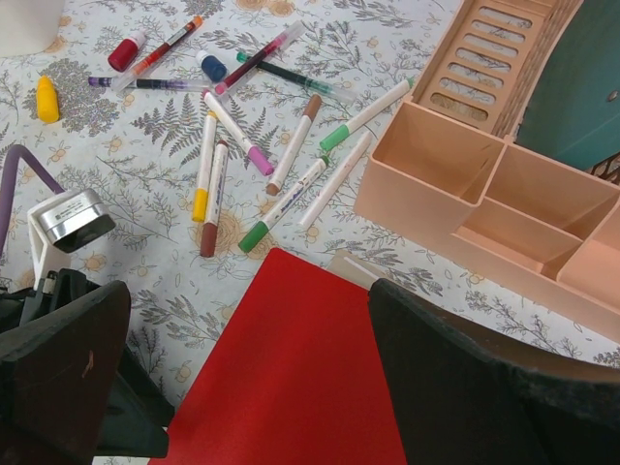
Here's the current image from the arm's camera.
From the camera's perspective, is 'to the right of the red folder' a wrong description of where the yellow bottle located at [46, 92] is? Yes.
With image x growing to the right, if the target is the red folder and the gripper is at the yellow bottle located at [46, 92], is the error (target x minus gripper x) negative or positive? Positive.
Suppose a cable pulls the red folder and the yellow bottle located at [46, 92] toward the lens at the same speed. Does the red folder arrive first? Yes.
